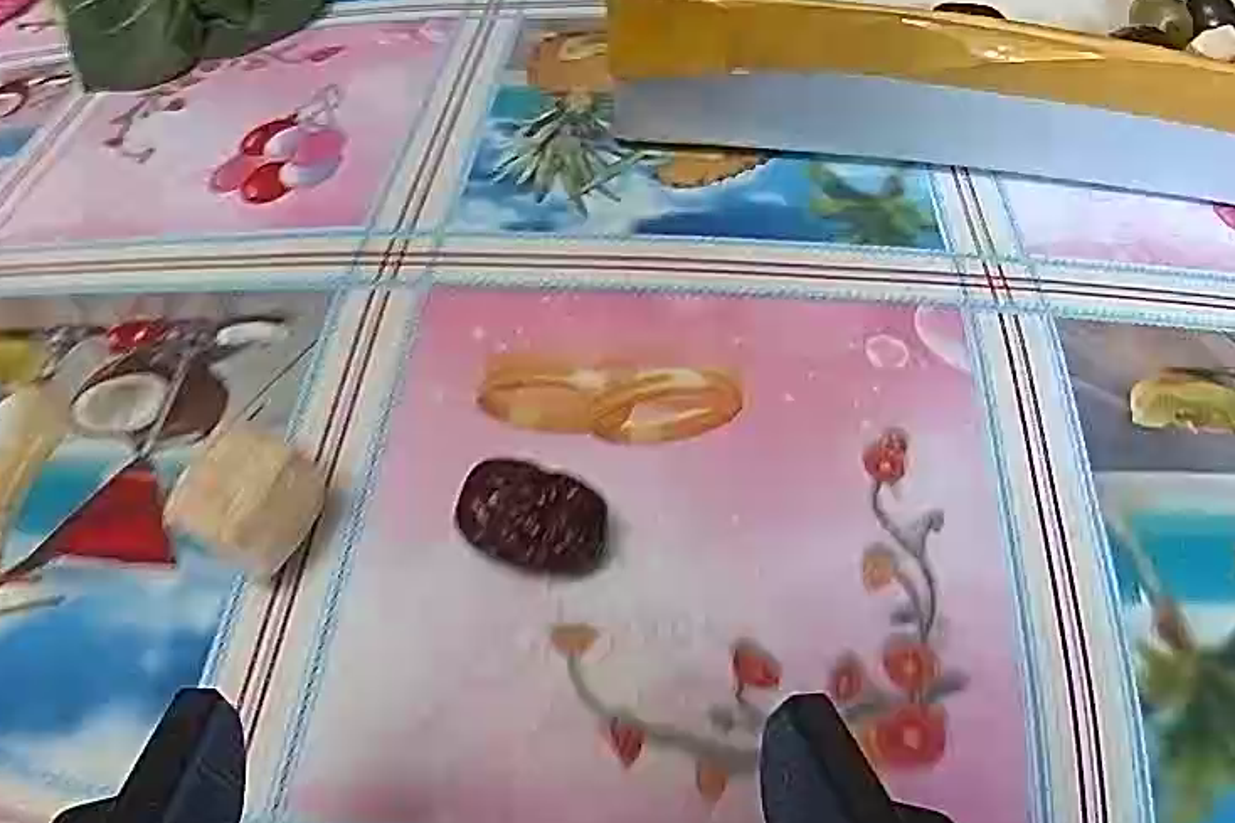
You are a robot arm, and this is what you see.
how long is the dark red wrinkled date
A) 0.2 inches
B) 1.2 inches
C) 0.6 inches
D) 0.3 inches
B

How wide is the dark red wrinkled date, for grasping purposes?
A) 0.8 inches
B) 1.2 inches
A

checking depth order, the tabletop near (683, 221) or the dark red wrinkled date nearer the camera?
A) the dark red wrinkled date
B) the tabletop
A

